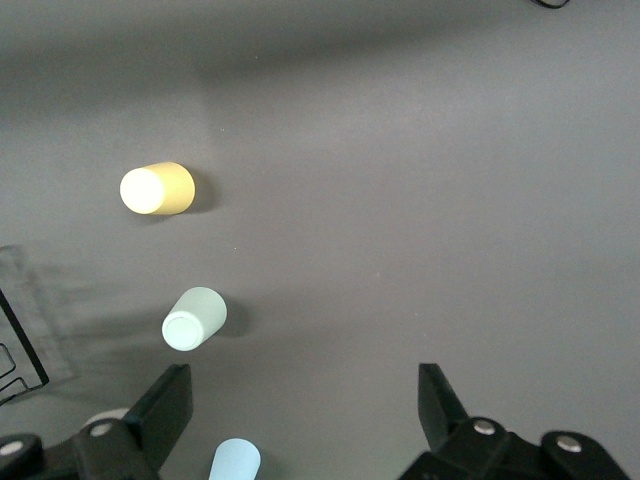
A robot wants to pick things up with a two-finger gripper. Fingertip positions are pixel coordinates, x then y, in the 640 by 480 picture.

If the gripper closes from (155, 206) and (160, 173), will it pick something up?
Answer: No

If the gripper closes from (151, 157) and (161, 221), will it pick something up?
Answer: Yes

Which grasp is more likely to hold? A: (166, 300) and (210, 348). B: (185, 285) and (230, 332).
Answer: A

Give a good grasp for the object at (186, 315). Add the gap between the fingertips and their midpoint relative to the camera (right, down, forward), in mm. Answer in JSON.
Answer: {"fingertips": [[167, 302], [215, 341]], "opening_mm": 84, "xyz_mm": [-181, 111, 533]}

